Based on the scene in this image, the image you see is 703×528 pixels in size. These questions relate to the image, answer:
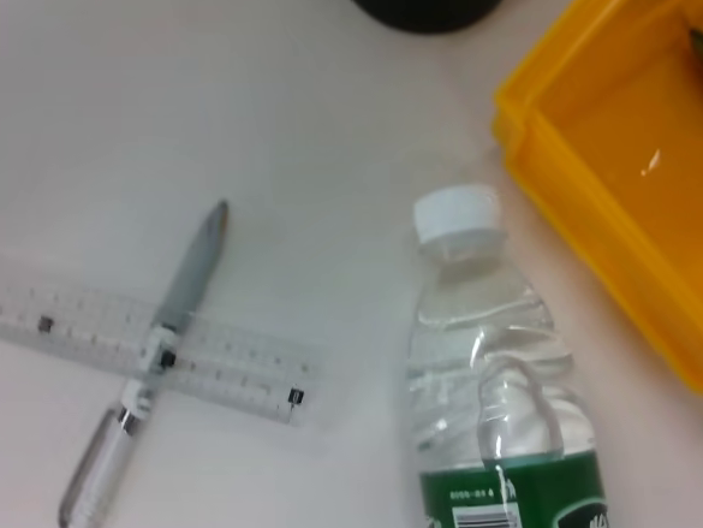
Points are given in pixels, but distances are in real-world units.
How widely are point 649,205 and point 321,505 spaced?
0.178 metres

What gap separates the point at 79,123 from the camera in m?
0.306

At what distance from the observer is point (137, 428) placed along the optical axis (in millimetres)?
272

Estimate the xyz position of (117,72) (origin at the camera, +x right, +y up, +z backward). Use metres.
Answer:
(-0.099, 0.081, -0.312)

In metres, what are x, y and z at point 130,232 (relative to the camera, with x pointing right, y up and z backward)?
(-0.089, 0.013, -0.294)

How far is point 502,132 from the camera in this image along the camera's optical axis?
26.7 cm

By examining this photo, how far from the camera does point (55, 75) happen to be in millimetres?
312

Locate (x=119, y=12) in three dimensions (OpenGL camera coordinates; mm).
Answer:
(-100, 109, -320)

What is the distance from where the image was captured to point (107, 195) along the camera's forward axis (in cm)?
29.8

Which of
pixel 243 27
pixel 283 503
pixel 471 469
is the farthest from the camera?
pixel 243 27

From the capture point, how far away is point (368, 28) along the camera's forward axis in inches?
12.58

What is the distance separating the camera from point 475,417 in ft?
0.774

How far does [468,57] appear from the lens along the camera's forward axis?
0.317m

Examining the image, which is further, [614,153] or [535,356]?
[614,153]

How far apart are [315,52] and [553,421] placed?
0.183 metres

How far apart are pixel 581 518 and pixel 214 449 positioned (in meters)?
0.132

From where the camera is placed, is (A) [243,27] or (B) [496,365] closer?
(B) [496,365]

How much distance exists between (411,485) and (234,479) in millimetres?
66

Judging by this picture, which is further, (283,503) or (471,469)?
(283,503)

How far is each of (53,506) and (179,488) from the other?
45 mm

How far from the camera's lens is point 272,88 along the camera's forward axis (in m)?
0.312

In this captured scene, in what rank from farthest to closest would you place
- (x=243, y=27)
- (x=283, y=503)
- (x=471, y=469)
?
(x=243, y=27)
(x=283, y=503)
(x=471, y=469)

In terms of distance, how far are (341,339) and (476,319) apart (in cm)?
5.9
